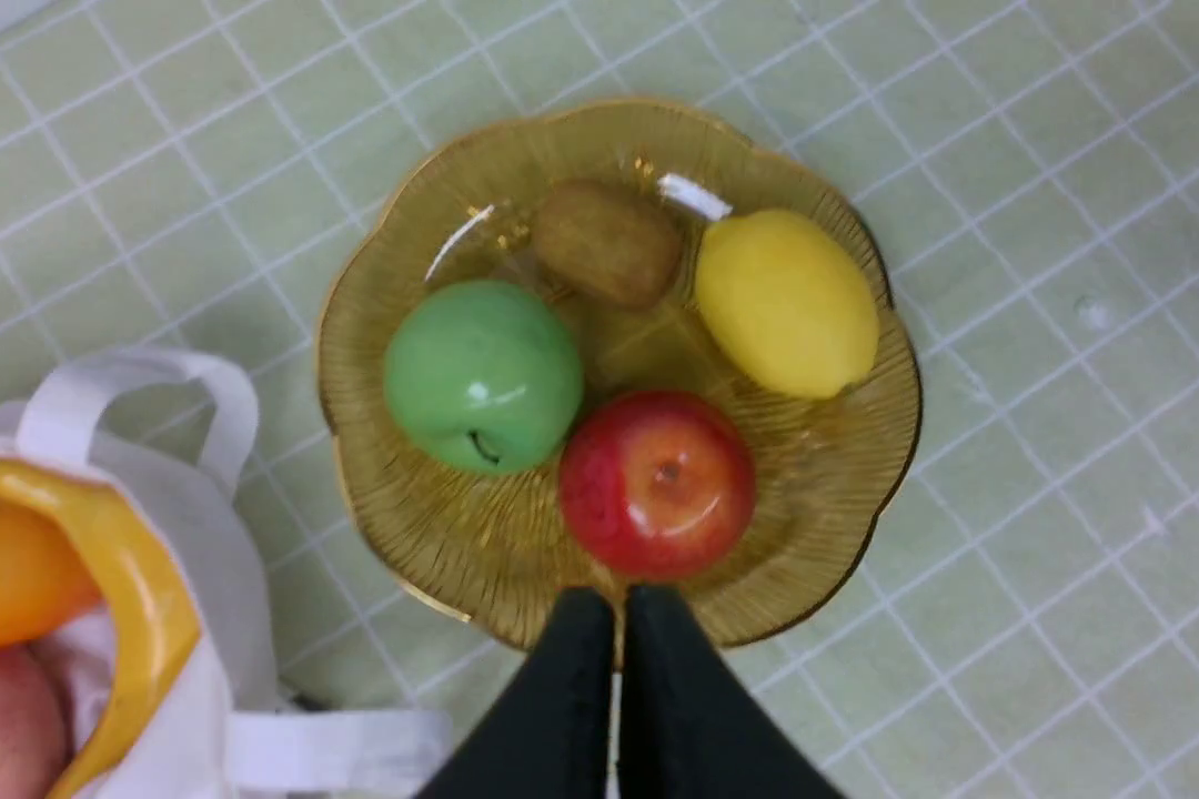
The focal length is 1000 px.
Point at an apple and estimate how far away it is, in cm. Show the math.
Pixel: (656, 462)
Endpoints: (589, 417), (725, 553)
Apparent size = √((725 - 589)² + (553 - 417)²) = 192 px
True size ≈ 7.3 cm
Distance from the camera = focal length · true size / apparent size = 1000 · 7.3 / 192 = 38.0 cm
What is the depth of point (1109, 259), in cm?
46.8
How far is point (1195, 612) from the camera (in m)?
0.44
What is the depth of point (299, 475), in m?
0.44
